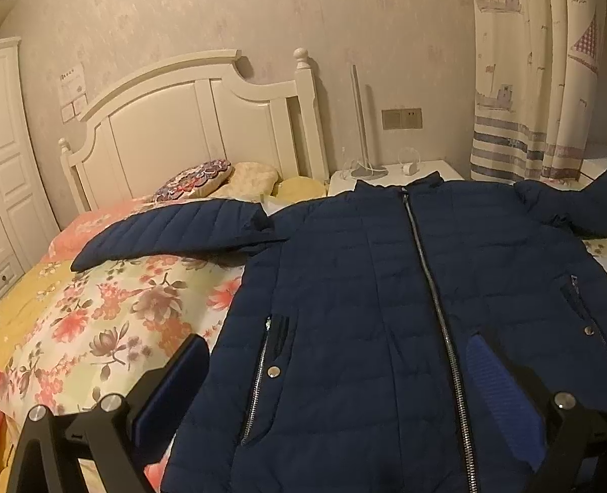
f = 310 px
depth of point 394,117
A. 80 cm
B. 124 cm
B.

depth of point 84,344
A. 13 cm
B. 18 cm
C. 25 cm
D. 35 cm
D.

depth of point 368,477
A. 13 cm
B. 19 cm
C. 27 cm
B.

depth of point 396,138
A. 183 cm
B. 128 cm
B.

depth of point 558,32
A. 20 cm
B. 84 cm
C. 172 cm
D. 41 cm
D.

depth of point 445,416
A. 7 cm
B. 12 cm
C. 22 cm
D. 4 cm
C.

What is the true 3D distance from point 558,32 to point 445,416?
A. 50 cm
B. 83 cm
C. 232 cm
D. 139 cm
B.

